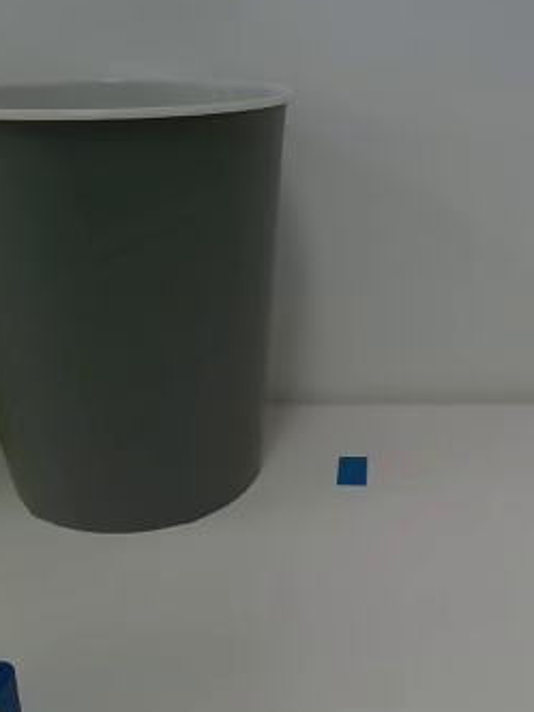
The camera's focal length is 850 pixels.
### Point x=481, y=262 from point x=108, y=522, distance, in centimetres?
Roughly 31.7 centimeters in a straight line.

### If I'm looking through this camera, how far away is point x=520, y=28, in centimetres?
About 54.3 centimeters.

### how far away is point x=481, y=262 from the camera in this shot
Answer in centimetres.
60.4 centimeters, roughly.

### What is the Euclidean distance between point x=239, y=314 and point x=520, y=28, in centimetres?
~26.5 centimeters

